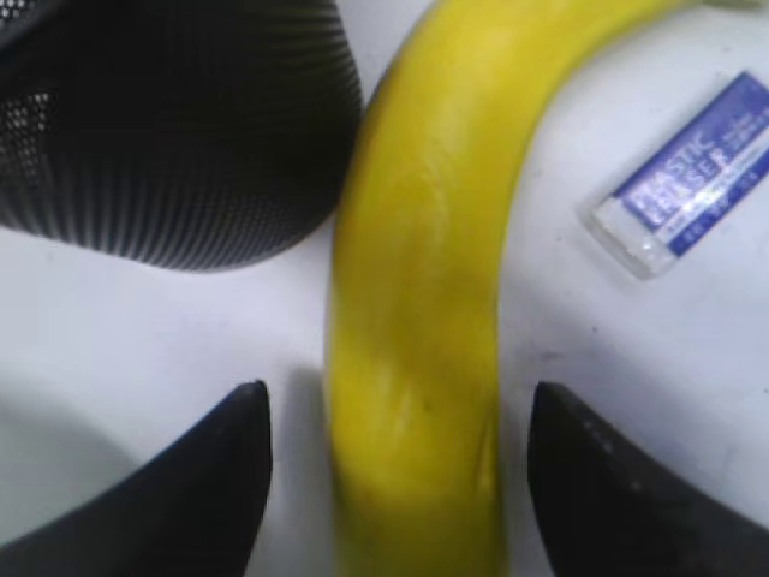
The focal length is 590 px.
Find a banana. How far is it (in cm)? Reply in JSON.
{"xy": [421, 302], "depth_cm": 10.5}
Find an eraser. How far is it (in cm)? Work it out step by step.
Location: (684, 177)
Edges: (667, 141), (729, 208)
Span in pixels = sqrt((729 - 667)^2 + (208 - 141)^2) = 91 px
True span: about 2.0 cm
Distance from the camera = focal length * true span / span in pixels = 590 * 2.0 / 91 = 13.0 cm
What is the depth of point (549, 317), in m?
0.138
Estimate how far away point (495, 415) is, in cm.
11.3
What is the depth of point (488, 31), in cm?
11.3
